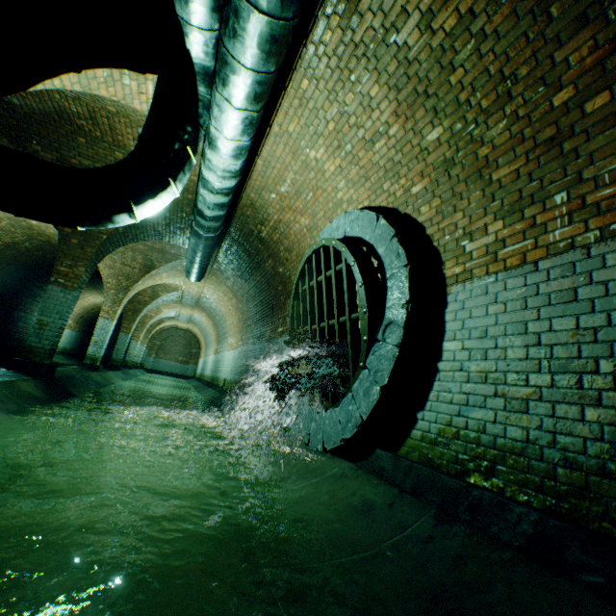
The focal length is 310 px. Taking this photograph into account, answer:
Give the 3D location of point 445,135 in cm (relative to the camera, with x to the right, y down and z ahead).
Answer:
(138, -174, 311)

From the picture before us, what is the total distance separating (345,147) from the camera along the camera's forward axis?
13.9 ft

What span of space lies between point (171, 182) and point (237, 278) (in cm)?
749

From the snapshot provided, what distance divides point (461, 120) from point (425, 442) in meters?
3.03

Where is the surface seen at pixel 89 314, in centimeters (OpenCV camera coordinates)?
(-1729, 50, 2442)

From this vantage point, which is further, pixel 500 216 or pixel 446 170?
pixel 446 170

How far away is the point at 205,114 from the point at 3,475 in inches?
156

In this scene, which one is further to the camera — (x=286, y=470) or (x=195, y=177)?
(x=195, y=177)

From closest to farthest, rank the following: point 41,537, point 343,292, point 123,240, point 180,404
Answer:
point 41,537 → point 343,292 → point 123,240 → point 180,404

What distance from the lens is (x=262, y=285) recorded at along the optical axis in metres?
9.23

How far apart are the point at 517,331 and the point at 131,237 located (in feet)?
27.6

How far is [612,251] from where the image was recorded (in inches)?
73.9

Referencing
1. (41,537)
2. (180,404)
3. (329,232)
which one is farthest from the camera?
(180,404)

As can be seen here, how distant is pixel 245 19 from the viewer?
2.49 m

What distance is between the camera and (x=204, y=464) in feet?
13.1

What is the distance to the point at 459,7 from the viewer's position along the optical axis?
2570mm

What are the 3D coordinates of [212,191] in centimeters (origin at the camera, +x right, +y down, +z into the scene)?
(-152, -186, 489)

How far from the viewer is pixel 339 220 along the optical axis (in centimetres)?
473

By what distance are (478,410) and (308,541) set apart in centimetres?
158

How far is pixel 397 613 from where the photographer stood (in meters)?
1.52

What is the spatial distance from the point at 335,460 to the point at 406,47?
4.38 metres

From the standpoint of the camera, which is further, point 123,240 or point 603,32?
point 123,240

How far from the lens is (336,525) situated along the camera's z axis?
238 centimetres
